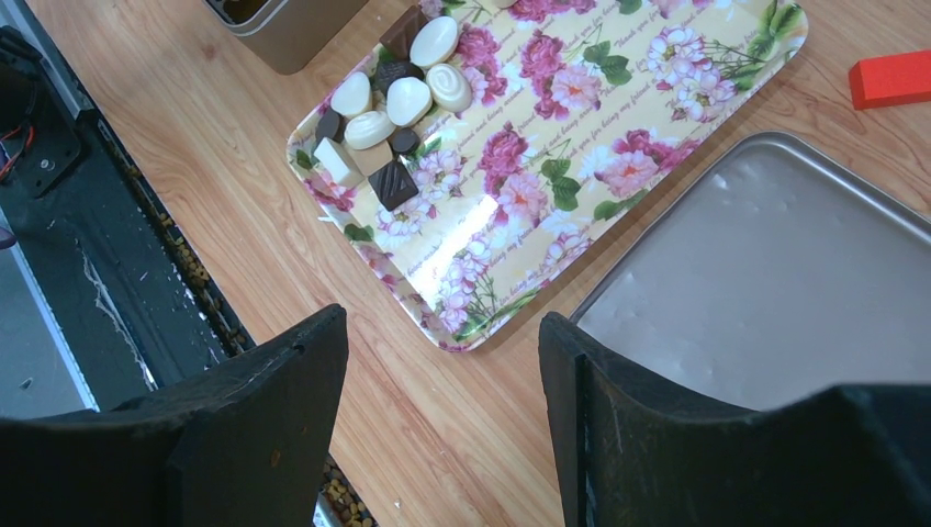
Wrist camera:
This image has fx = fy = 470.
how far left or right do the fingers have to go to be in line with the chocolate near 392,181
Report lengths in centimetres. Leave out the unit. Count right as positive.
-4.1
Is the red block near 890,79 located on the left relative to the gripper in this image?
No
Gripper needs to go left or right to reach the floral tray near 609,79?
right
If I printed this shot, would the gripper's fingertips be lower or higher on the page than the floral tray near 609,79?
Lower
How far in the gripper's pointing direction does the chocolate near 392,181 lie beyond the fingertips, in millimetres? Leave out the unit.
165
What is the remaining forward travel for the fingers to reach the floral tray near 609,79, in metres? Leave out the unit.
0.206
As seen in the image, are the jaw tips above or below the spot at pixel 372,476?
Above
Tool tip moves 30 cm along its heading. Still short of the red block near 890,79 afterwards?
No
